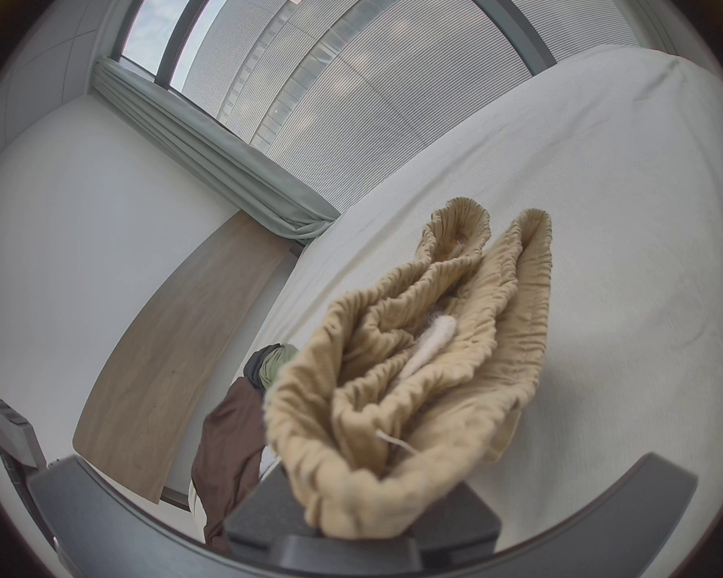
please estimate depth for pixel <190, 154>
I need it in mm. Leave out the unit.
839
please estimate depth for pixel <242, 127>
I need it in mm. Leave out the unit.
937
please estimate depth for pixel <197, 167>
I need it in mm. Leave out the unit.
902
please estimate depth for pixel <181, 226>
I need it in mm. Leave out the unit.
857
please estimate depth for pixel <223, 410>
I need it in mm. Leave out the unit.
365
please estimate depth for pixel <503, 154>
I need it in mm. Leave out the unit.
293
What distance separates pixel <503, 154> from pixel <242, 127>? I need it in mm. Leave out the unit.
1354
